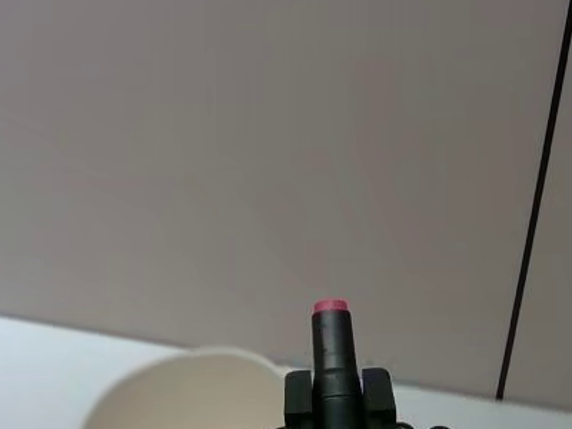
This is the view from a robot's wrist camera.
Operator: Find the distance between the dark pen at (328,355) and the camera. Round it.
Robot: 16 centimetres.
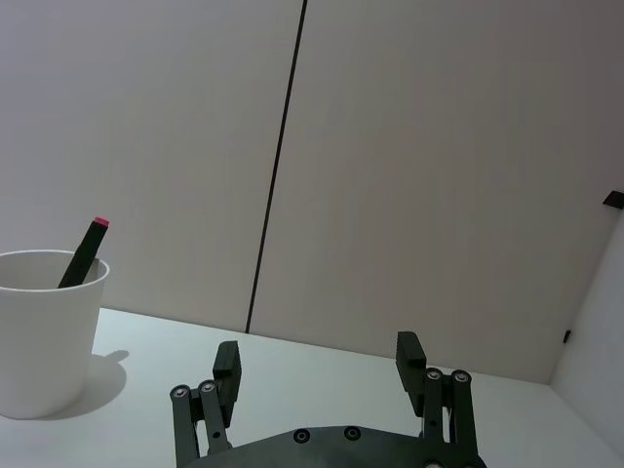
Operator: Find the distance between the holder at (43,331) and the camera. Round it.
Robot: 28 centimetres.
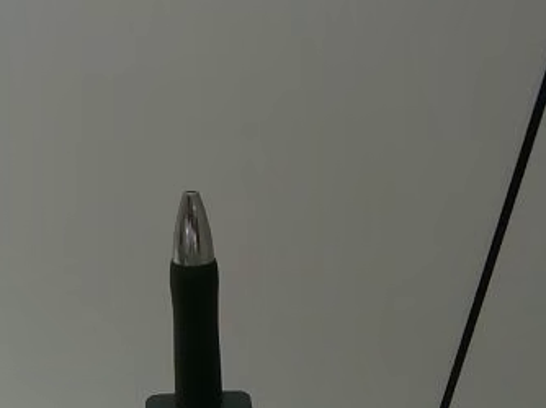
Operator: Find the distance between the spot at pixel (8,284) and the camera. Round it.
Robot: 35 centimetres.
